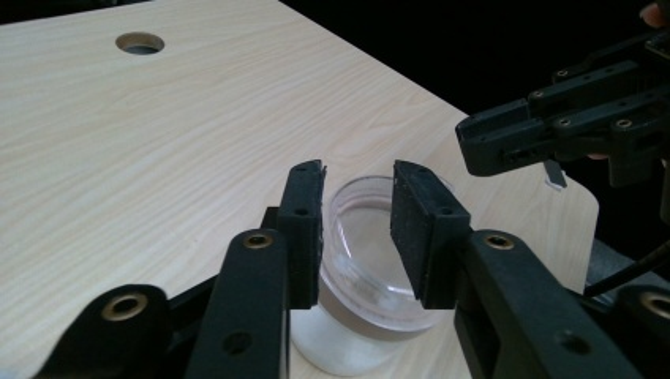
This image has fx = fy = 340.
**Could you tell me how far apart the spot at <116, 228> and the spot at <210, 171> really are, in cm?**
They're about 8.4 centimetres apart.

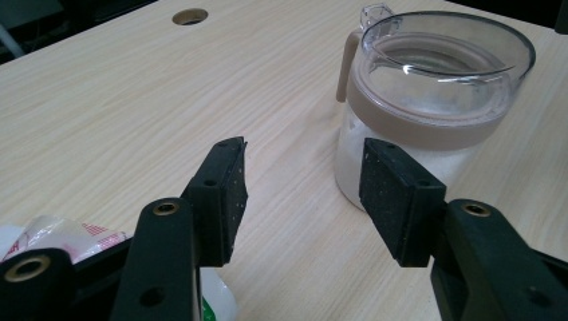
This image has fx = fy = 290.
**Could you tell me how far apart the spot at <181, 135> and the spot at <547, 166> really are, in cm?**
They're about 29.7 centimetres apart.

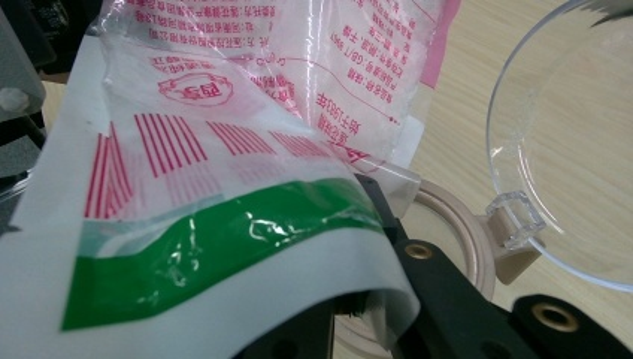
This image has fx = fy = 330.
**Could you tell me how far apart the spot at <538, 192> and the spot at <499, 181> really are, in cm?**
They're about 14.7 centimetres apart.

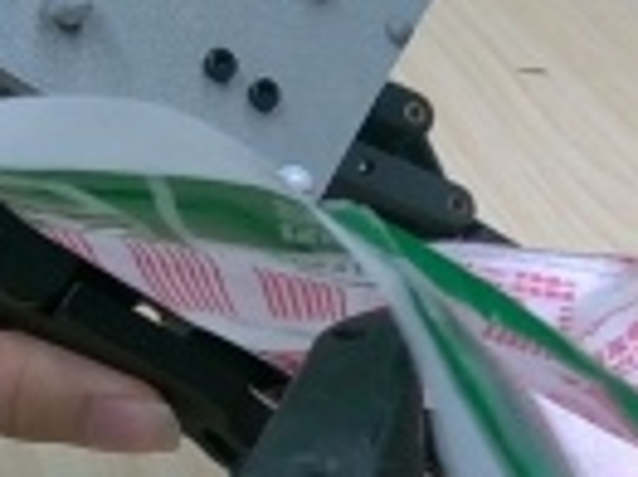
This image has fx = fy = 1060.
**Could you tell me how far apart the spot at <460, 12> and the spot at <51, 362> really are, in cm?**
They're about 42.7 centimetres apart.

